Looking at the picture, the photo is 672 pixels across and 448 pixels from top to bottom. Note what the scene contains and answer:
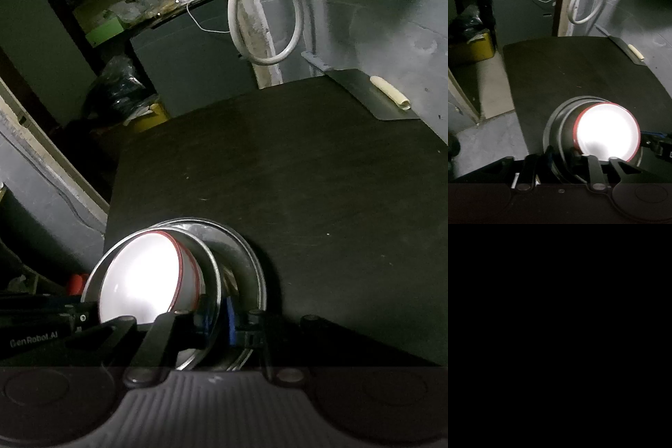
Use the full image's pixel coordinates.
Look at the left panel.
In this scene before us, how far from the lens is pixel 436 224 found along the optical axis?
192 mm

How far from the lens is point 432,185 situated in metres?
0.215

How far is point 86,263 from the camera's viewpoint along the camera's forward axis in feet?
3.707

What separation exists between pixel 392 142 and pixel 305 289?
22.9 centimetres

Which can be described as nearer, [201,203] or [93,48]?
[201,203]

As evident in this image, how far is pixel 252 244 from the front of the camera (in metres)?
0.245

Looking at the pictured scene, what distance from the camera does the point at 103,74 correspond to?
4.383 ft

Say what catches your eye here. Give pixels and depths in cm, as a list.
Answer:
- outer steel plate [256, 265]: 18.3 cm
- inner steel plate [213, 276]: 15.3 cm
- white hose [284, 54]: 50.0 cm
- flat grey tray [368, 93]: 32.7 cm

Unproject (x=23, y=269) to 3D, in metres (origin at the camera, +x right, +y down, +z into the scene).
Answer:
(-0.880, 0.189, 0.857)

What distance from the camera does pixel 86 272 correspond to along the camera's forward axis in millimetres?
1177

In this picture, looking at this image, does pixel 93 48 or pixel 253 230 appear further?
pixel 93 48

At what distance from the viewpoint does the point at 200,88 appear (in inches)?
38.85

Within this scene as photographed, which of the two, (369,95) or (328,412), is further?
(369,95)

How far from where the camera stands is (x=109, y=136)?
4.905 feet

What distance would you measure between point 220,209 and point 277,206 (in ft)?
0.207

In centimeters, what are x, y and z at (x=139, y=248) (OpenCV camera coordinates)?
(-5.8, 1.6, 16.6)

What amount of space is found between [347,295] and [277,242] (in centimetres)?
8.3

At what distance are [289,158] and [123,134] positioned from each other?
1515 millimetres
